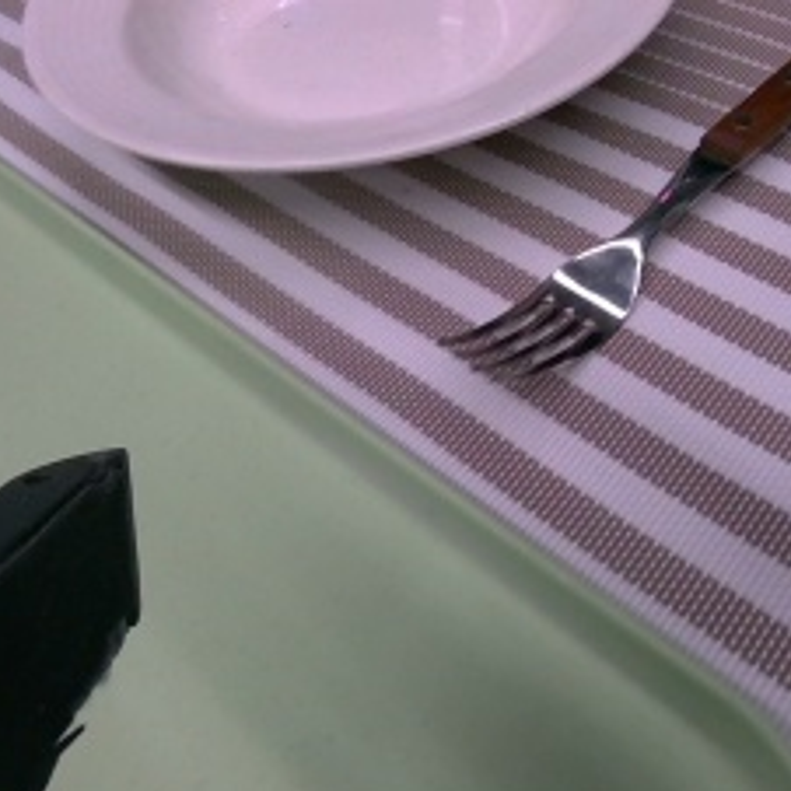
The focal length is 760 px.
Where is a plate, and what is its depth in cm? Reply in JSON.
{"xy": [236, 85], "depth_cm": 25.7}
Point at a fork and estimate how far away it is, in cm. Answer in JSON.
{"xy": [565, 320], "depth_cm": 19.7}
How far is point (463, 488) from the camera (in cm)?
17.6
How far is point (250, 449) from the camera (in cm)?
18.3
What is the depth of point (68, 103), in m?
0.214
